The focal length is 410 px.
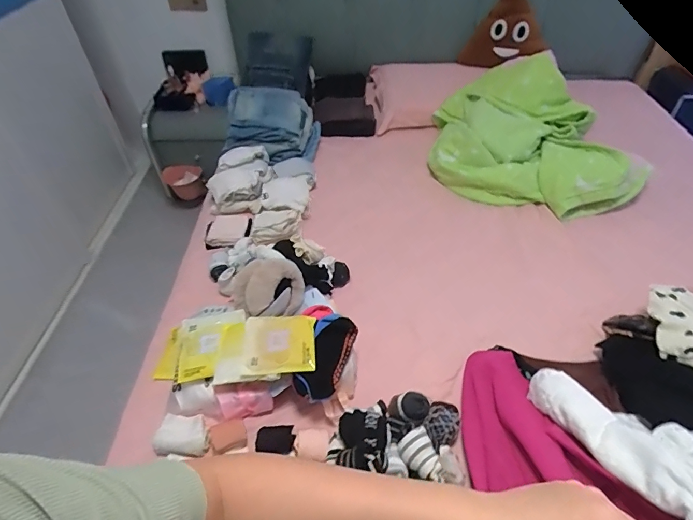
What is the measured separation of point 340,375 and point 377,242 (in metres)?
0.444

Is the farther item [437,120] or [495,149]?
[437,120]

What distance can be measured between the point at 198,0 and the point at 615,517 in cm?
235.5

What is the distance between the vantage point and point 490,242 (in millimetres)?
1192

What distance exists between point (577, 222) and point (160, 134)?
6.057 ft

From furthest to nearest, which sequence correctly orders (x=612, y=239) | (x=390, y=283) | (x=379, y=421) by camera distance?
1. (x=612, y=239)
2. (x=390, y=283)
3. (x=379, y=421)

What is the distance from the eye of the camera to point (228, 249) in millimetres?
1150

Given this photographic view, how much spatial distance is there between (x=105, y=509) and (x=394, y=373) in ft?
2.373

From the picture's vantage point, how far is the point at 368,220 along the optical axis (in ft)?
4.014

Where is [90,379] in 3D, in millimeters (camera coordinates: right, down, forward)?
(-1165, 544, 1874)

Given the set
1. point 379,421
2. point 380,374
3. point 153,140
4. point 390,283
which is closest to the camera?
point 379,421

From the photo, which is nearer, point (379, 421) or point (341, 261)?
point (379, 421)

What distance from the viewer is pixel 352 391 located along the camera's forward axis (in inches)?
34.00

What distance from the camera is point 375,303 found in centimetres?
103.0

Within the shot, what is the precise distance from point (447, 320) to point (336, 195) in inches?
21.82

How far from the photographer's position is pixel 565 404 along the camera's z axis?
0.787 metres

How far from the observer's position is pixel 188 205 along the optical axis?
2159 millimetres

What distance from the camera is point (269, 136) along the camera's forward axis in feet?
4.739

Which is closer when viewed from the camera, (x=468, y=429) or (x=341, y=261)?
(x=468, y=429)

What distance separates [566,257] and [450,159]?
0.450 metres

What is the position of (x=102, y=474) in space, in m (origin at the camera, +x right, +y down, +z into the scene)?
(-0.151, 0.133, 0.255)

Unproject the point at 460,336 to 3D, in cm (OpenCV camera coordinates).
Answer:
(26.8, 18.0, 96.4)

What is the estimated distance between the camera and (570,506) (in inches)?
10.50
